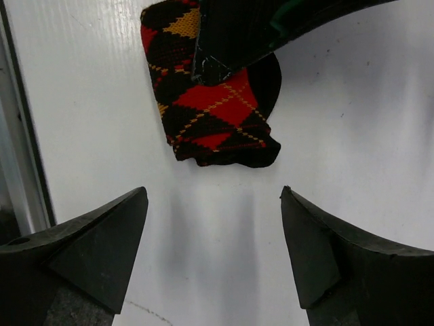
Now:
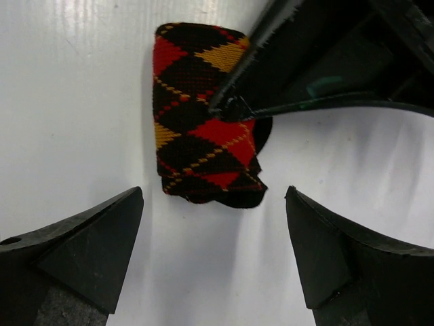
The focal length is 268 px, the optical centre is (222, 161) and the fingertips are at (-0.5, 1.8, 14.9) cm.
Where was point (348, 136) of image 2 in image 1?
[365, 60]
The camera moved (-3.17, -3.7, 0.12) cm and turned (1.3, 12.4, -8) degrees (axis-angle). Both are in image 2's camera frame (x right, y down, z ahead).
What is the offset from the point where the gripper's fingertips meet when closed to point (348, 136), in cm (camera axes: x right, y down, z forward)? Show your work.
Same point in image 1: (365, 60)
Lens distortion: small
Corrected for the turn = (365, 60) rotated by (-1.3, -12.4, 8) degrees = (307, 90)
Parallax in y = 90 − 136 = -46 px
Pixels from centre = 90 − 161 = -71 px
Depth = (focal length × move down − pixels from centre × move ahead) ÷ parallax = (268 × (-3.7) − (-71) × 0.12) ÷ (-46) = (-991.6 − (-8.52)) ÷ (-46) = -983.08 ÷ (-46) = 21.4 cm
Right of the camera = (x − centre x) × depth ÷ focal length = (348 − 222) × 21.4 ÷ 268 = 10.1 cm
Down from the camera = (y − centre y) × depth ÷ focal length = (136 − 161) × 21.4 ÷ 268 = -2.0 cm
From the fingertips = (right, down, depth) − fingertips = (10.1, -2.0, 21.4) − (-0.5, 1.8, 14.9) = (10.6, -3.8, 6.5) cm
Between the fingers? no
